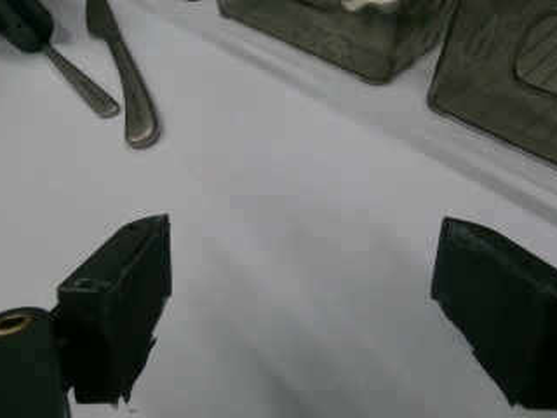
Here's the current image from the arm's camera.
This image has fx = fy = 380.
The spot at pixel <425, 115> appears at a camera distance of 0.202 m.
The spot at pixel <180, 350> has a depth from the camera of 0.128 m.
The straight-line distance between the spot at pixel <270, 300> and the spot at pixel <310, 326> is 0.017 m.
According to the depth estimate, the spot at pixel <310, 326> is 0.133 m from the camera.
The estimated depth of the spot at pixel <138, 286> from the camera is 0.073 m.
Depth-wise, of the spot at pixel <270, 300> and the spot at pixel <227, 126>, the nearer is the spot at pixel <270, 300>.
